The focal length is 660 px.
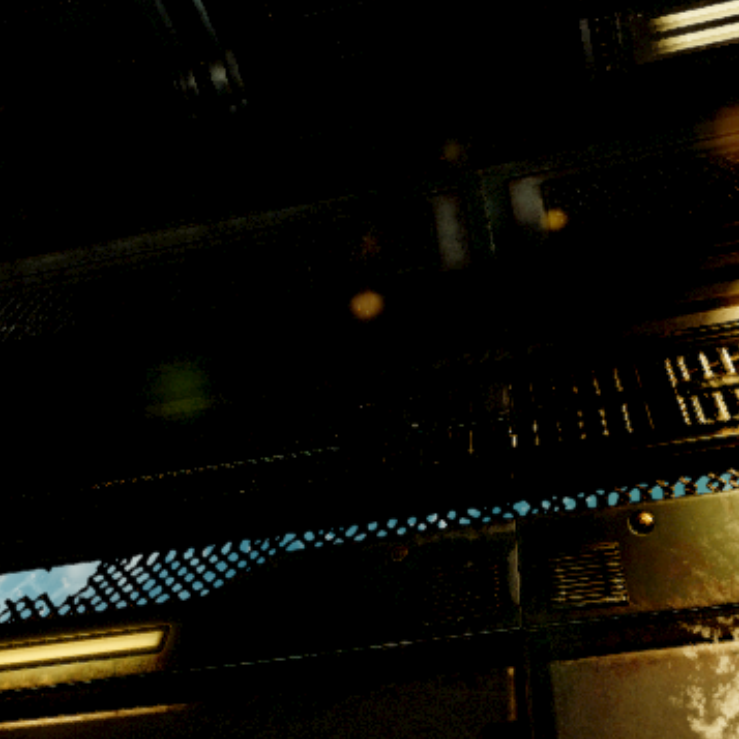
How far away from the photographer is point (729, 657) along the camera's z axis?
5.62 feet

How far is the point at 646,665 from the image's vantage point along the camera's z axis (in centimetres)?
178

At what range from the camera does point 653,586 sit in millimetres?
1853

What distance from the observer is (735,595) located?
1.76 meters

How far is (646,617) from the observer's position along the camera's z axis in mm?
1809

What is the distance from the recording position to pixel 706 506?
1939mm

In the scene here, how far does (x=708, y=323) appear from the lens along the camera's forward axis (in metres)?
2.45

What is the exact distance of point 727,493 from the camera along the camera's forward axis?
1939mm

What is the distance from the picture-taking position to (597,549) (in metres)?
1.98
